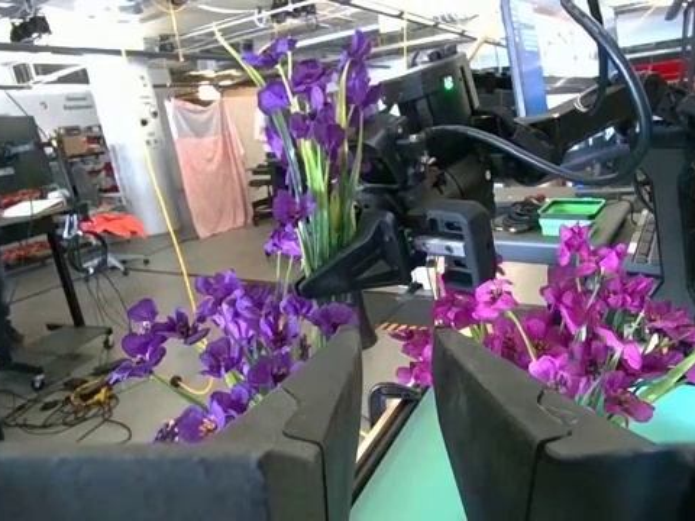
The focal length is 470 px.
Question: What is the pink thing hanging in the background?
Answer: It looks like a pink curtain or sheet of fabric.

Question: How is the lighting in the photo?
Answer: The room is brightly lit, with some washed-out areas near the top.

Question: Say the depth of the spot at pixel 10,220.
Answer: 8.1 ft

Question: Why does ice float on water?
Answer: Ice is less dense than liquid water because its molecules are spaced farther apart in a crystal structure.

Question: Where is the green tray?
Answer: On a grey surface at the right, behind the pink flowers

